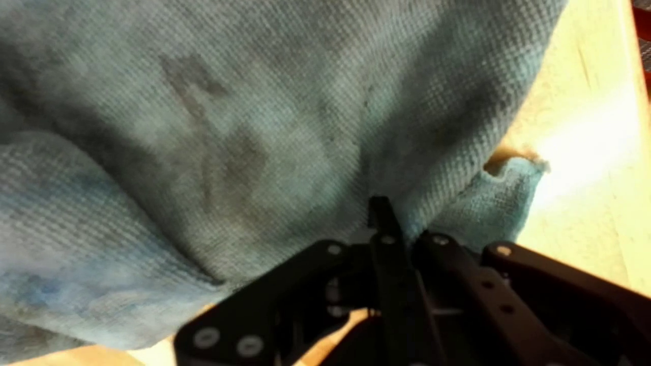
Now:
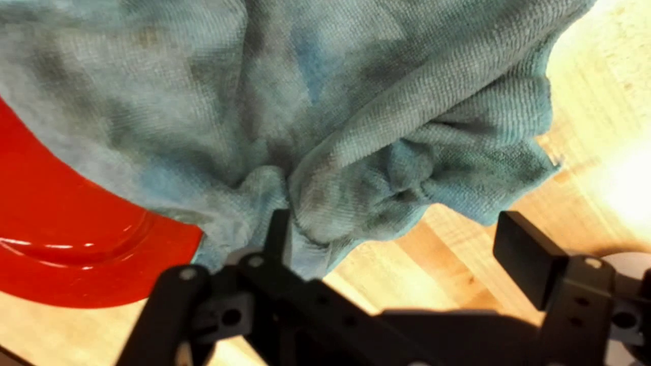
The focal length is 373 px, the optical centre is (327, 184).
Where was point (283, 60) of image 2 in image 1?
out of view
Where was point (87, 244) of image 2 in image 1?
out of view
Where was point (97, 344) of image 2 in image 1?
out of view
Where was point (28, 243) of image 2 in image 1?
out of view
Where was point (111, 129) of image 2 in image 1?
out of view
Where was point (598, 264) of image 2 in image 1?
on the gripper
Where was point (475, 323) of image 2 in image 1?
on the gripper
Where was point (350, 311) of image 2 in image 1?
on the gripper
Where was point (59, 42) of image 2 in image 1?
out of view
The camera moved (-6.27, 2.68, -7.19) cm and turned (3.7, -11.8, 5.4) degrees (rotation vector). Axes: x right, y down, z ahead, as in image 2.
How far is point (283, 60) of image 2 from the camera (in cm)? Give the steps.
Match in image 1: out of view, so can't triangulate
Depth ≈ 21.2 cm
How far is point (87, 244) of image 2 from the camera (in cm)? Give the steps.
Match in image 1: out of view, so can't triangulate
Depth ≈ 28.6 cm
